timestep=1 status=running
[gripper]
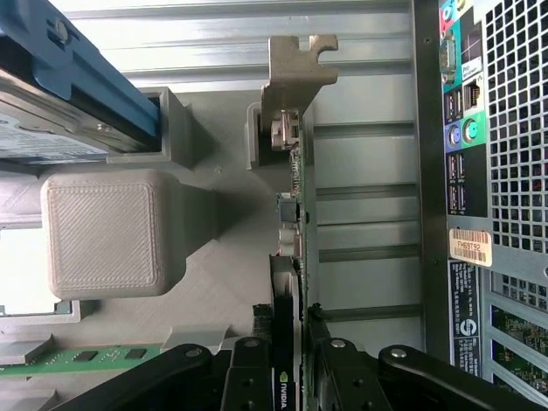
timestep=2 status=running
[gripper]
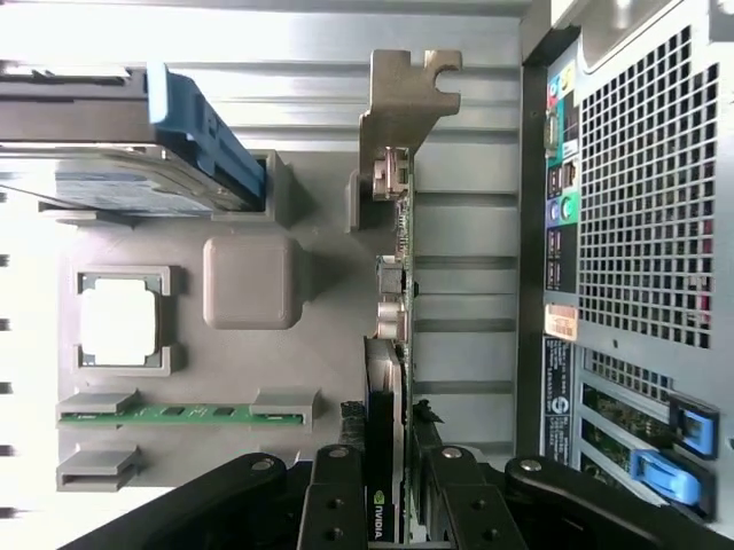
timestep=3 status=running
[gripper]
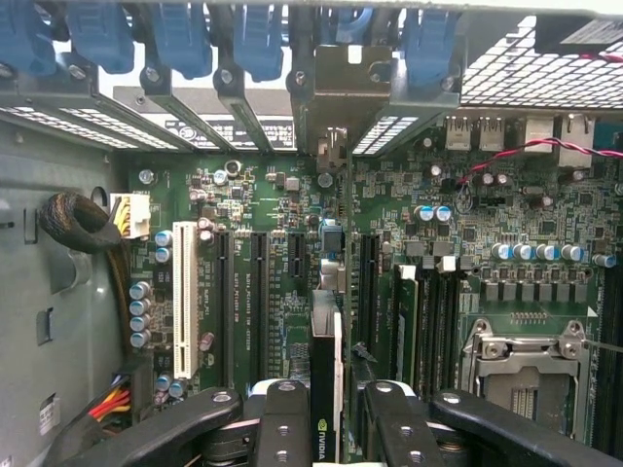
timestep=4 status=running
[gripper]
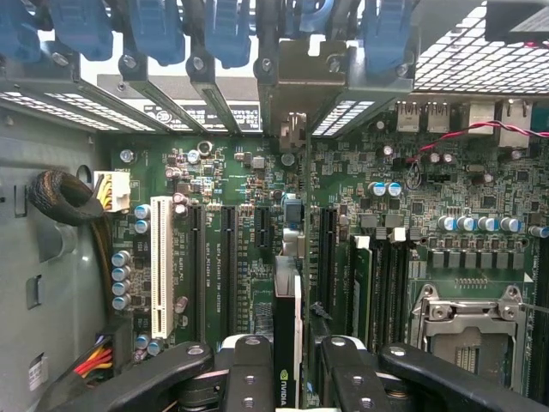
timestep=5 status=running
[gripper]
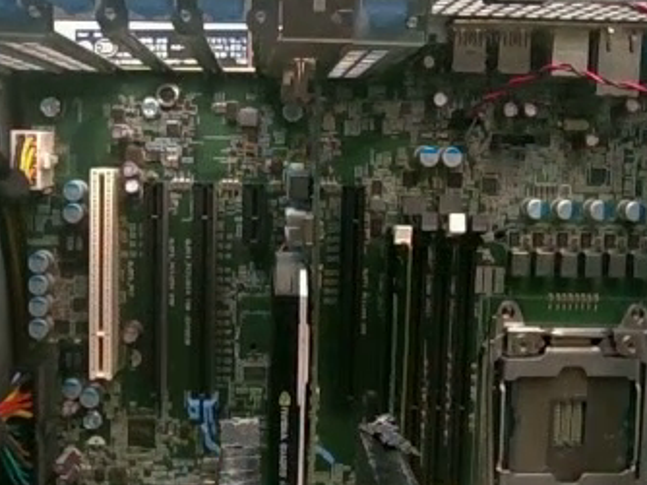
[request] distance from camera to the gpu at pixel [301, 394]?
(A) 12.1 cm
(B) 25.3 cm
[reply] B
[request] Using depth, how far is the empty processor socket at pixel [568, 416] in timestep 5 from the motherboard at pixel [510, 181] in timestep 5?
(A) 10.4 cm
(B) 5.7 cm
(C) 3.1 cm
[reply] A
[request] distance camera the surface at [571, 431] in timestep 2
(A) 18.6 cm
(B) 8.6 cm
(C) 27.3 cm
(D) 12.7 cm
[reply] C
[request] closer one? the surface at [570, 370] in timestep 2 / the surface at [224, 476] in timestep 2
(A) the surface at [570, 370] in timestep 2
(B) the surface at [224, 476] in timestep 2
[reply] B
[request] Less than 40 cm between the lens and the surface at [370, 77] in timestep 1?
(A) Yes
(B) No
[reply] A
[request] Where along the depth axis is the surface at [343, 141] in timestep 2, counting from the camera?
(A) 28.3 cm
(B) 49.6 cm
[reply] A
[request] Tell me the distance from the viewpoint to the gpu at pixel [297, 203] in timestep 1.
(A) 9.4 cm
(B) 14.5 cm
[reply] B
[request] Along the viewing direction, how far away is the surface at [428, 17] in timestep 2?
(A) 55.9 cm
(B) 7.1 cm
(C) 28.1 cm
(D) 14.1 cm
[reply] C
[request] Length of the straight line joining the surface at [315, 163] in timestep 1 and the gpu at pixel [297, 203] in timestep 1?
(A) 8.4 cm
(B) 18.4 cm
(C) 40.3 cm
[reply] A
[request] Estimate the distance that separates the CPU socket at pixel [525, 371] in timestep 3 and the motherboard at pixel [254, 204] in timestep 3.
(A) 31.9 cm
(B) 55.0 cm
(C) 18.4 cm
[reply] C
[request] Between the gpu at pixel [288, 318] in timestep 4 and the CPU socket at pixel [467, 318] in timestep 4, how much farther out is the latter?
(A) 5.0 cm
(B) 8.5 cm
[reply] B
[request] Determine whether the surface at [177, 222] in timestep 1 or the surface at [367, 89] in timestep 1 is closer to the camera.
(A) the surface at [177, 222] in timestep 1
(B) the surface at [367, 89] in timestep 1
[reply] A
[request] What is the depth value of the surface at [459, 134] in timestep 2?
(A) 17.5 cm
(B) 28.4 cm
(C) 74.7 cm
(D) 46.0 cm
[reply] B
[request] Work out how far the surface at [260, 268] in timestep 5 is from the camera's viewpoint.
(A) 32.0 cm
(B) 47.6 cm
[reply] A
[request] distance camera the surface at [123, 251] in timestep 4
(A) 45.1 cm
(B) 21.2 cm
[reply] B
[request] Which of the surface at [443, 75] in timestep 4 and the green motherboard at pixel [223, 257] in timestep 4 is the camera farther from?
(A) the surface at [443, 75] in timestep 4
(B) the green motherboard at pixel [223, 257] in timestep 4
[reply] B
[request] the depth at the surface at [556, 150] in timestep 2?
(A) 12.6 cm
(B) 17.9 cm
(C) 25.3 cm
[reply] C
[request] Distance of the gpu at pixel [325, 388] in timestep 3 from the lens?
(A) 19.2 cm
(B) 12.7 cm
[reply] B
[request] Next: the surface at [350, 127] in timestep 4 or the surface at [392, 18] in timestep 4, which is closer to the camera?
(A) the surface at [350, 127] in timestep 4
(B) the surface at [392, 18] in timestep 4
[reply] B
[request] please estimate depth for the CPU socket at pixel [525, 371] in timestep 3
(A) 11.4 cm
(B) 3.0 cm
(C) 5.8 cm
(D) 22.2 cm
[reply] D
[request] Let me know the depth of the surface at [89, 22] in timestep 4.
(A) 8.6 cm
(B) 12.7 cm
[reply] A
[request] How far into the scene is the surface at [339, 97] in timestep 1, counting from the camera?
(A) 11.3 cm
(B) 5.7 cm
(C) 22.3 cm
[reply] C
